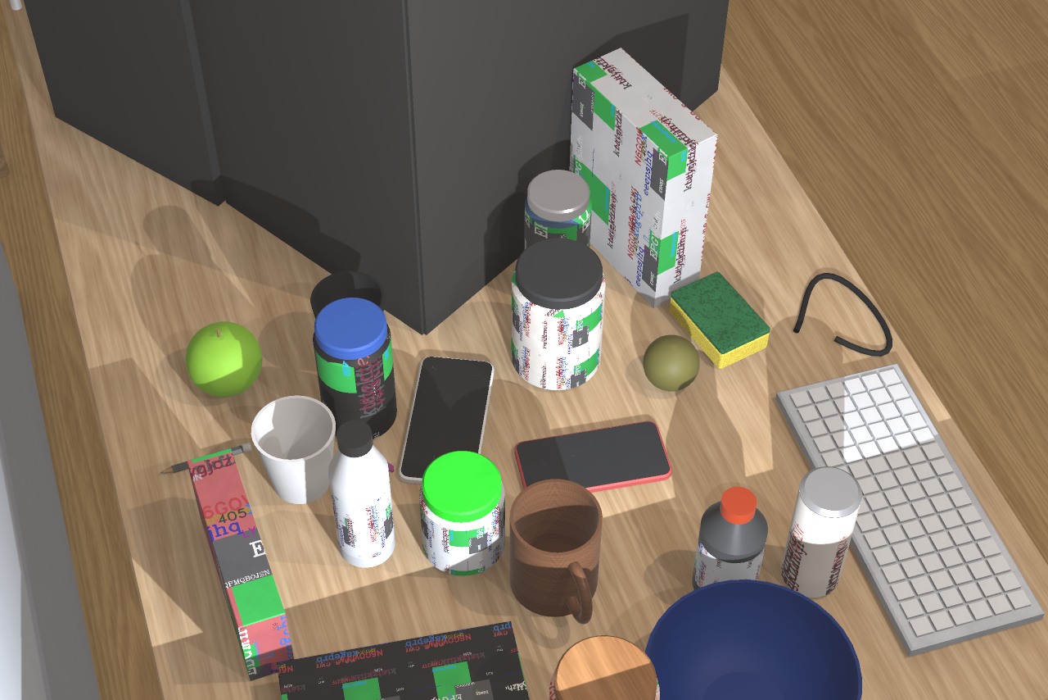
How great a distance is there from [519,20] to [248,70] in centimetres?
27.8

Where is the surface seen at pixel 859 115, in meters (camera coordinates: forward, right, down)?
(3.022, 0.611, -0.426)

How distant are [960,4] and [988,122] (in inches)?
13.46

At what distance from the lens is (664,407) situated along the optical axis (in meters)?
1.629

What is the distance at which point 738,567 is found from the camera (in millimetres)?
1428

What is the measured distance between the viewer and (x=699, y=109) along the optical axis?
1914 millimetres

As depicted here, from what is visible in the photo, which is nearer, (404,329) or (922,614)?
(922,614)

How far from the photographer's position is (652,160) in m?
1.582

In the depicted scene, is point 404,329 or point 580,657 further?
point 404,329

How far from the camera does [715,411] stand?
5.336ft

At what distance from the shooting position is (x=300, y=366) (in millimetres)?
1660

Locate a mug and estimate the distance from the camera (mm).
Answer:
(555, 529), 1506 mm

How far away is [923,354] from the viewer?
265.4 centimetres

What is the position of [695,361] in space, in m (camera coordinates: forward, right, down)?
(1.613, 0.167, 0.011)

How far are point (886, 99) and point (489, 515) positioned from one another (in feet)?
6.077

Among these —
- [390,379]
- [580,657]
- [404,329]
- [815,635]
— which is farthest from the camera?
[404,329]

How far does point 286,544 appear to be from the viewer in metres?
1.522

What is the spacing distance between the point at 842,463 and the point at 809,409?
0.069m
